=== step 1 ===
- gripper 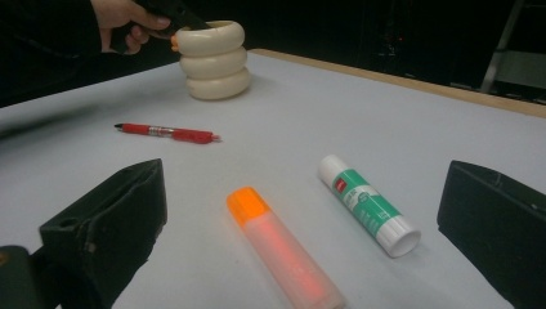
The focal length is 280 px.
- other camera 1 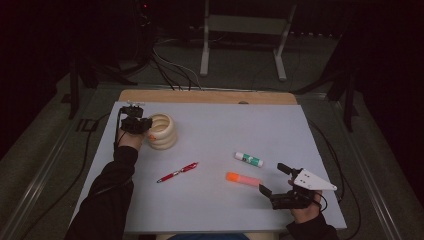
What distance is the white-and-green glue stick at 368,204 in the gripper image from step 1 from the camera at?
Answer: approximately 201 mm
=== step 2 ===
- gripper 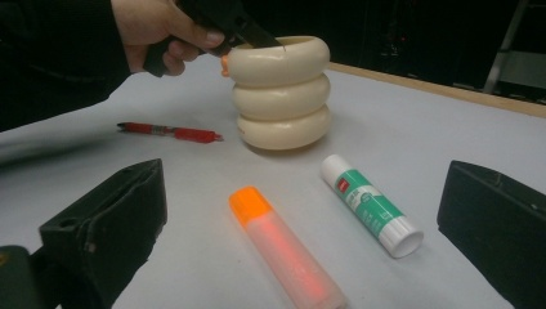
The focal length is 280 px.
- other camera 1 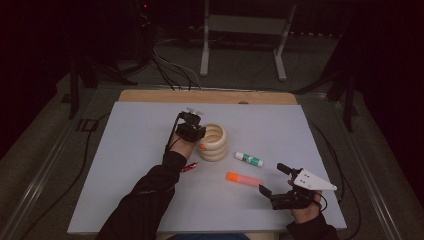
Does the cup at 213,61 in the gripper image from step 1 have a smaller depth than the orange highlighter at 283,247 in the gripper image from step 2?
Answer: no
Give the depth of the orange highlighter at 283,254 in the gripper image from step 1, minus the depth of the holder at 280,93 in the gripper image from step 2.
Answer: -74 mm
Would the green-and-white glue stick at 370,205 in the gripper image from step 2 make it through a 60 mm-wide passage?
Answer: yes
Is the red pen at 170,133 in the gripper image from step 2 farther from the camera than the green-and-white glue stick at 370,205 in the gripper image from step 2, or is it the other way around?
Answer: the red pen
